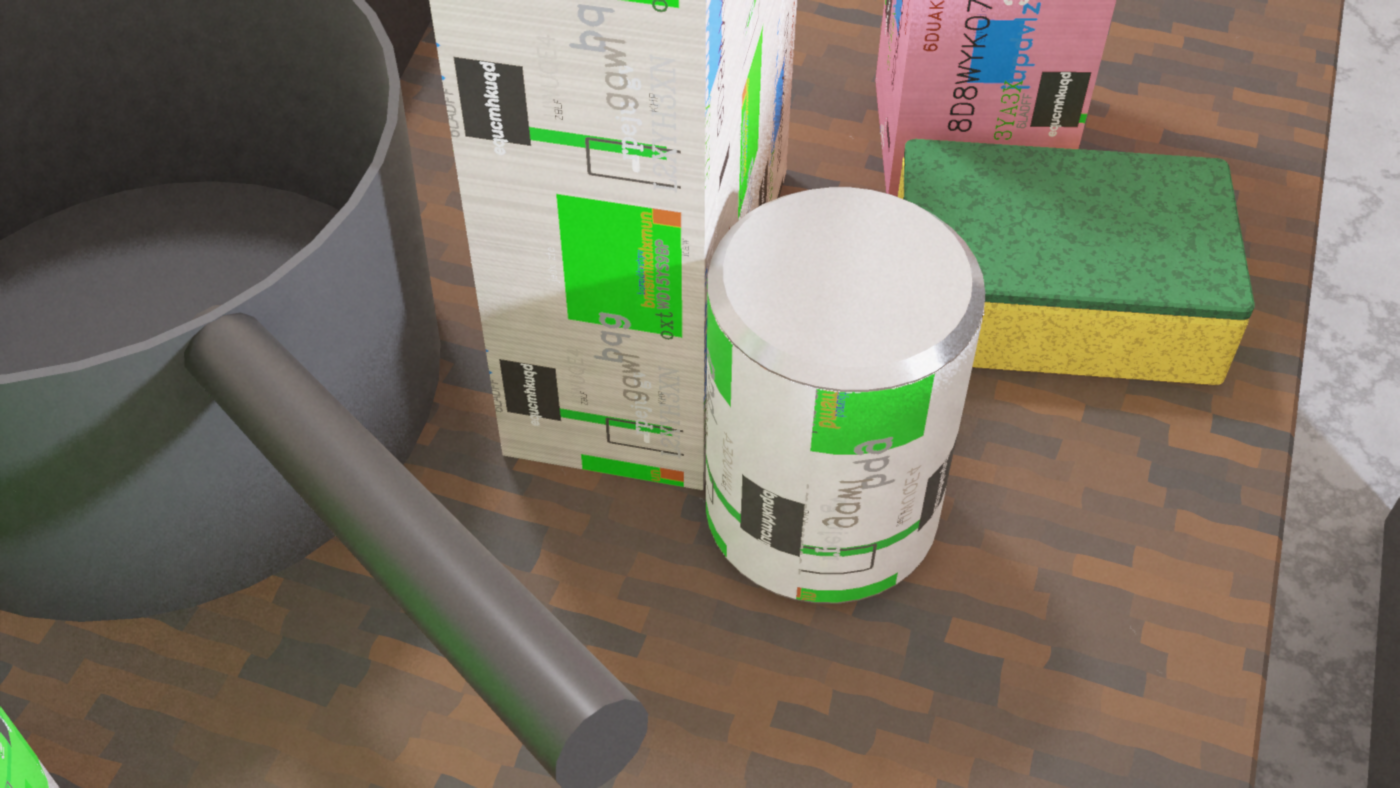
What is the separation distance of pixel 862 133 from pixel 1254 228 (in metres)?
0.153

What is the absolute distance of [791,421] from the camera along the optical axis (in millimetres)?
401

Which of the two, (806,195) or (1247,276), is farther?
(1247,276)

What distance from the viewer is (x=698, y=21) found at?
0.354 metres

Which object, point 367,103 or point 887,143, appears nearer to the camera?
point 367,103

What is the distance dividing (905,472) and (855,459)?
0.019 meters

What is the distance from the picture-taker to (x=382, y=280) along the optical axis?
1.463ft

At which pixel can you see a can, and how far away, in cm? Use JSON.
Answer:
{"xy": [835, 389], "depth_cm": 38.7}

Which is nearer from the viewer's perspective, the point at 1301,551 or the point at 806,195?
the point at 806,195

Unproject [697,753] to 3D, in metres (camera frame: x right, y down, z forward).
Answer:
(-0.001, 0.103, 0.438)

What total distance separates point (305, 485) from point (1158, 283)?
290 millimetres

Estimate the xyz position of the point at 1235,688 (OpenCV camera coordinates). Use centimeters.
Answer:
(15.8, 8.7, 45.2)

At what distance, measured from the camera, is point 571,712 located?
0.286 metres

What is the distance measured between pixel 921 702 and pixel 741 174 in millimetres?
165

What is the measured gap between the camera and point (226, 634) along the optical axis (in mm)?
462

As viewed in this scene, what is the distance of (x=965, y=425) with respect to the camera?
0.514 meters

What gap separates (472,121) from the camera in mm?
393

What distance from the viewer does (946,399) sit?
16.00 inches
